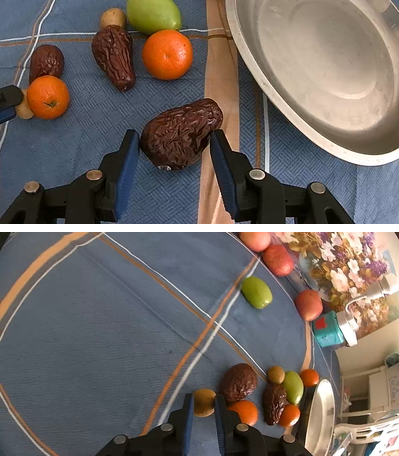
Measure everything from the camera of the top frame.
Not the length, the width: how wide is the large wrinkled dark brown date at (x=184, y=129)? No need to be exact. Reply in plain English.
The large wrinkled dark brown date at (x=184, y=129) is roughly 34 millimeters across.
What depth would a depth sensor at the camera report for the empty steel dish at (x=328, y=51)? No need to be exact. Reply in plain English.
From where the picture was taken, the empty steel dish at (x=328, y=51) is about 150 millimeters away.
